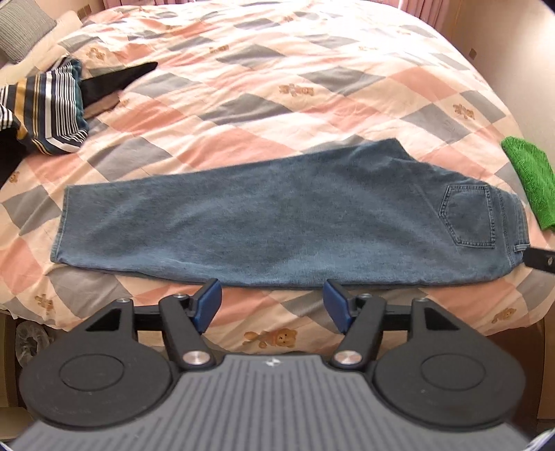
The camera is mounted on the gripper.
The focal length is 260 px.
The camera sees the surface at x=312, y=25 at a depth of 30.8 inches.
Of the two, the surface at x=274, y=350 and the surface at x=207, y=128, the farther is the surface at x=207, y=128.
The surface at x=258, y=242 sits 14.8 inches from the camera.
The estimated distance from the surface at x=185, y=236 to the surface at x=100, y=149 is 13.4 inches.
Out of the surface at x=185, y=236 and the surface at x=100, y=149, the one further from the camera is the surface at x=100, y=149.
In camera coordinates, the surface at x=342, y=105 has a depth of 21.3 inches.
